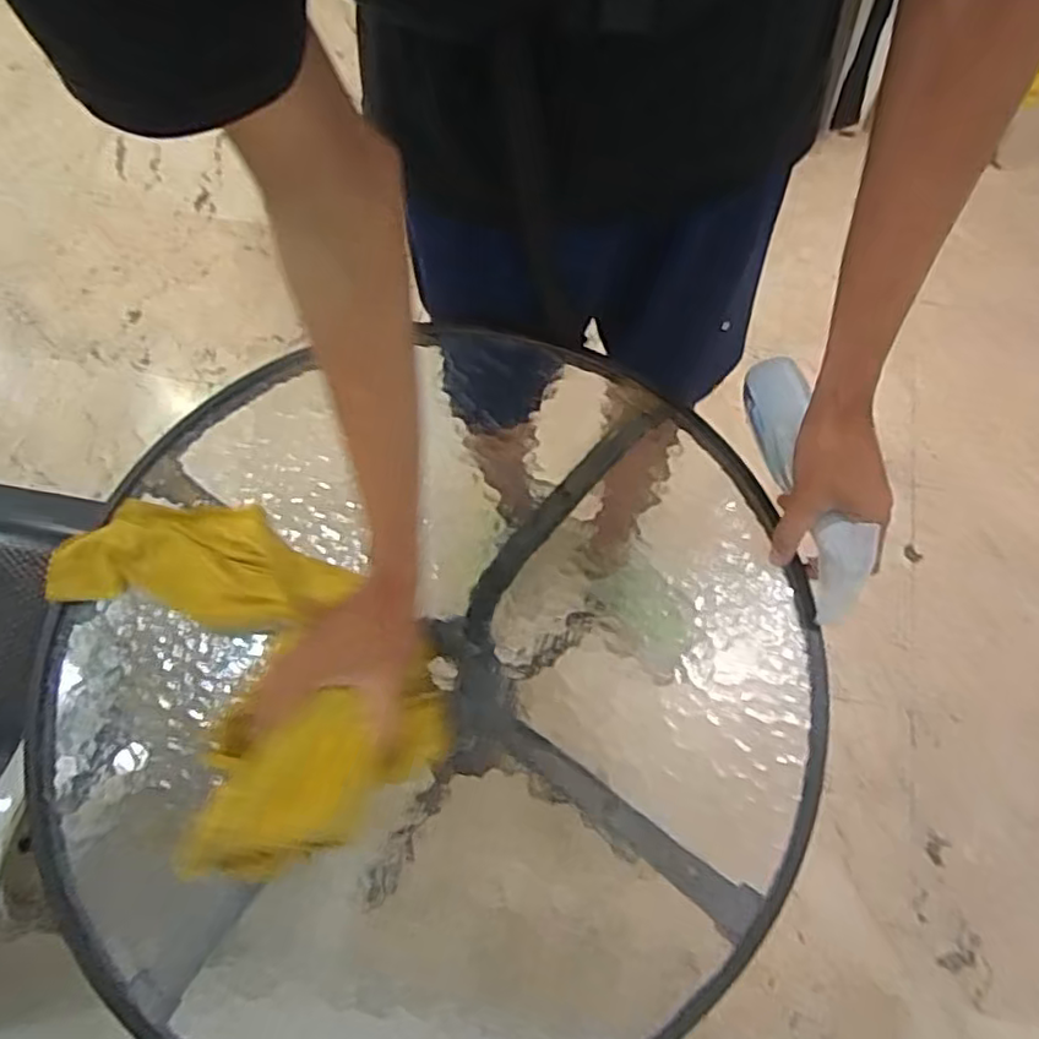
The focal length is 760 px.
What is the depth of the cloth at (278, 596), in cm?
53.6
